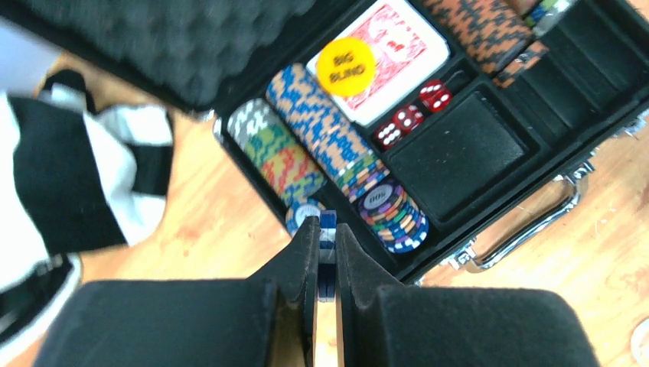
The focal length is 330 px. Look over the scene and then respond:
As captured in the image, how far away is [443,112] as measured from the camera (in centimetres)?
26.7

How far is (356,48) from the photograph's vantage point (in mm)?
263

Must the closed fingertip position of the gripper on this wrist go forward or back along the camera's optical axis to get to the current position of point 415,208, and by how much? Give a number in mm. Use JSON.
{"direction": "forward", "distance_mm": 107}

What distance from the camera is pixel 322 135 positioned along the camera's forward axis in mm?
255

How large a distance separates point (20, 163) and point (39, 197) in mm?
30

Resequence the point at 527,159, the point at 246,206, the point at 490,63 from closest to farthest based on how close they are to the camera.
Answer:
the point at 490,63 < the point at 527,159 < the point at 246,206

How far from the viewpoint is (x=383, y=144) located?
26.8 centimetres

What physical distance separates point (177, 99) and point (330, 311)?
0.731 ft

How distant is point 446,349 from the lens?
0.098 feet

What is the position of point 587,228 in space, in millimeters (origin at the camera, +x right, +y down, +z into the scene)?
(209, 34, 266)

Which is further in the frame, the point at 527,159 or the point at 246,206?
the point at 246,206

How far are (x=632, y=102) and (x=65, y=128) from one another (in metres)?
0.435

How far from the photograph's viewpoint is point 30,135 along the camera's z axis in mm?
264

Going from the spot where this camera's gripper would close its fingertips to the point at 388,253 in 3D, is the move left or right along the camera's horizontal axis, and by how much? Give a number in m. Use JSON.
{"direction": "right", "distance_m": 0.047}

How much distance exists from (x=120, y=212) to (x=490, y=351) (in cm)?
33.1

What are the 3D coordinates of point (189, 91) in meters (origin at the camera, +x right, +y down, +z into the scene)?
(-0.113, -0.077, 0.263)

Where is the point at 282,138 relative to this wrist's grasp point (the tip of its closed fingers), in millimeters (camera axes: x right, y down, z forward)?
(-38, -57, 117)

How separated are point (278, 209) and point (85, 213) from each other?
164mm

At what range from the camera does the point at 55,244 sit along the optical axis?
27.2 centimetres

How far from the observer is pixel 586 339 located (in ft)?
0.102

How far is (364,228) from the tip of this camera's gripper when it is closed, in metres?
0.123

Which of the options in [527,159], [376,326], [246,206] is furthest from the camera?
[246,206]

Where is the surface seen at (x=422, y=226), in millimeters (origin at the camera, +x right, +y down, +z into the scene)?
(69, 30, 249)

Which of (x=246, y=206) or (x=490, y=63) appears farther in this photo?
(x=246, y=206)

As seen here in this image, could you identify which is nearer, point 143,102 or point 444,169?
point 444,169

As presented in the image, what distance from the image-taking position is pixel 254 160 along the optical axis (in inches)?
10.66

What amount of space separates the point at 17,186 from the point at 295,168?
217 mm
